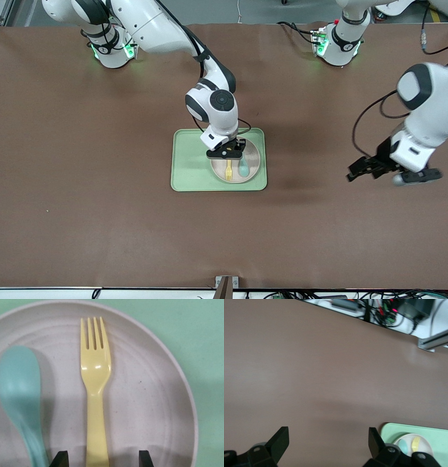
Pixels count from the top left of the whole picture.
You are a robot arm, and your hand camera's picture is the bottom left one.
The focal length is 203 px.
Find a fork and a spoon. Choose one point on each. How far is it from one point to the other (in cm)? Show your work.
Fork: pixel (96, 411), depth ≈ 16.7 cm
Spoon: pixel (21, 402), depth ≈ 15.9 cm
Offset across the image ≈ 5.9 cm
Depth offset = 16.7 − 15.9 = 0.8 cm
Total distance = √(offset across the image² + depth offset²) = √(5.9² + 0.8²) = 6.0 cm
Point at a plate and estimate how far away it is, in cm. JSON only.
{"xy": [157, 411], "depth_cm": 17.3}
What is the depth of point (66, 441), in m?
0.176
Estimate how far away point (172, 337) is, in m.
0.172
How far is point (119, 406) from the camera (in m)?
0.174
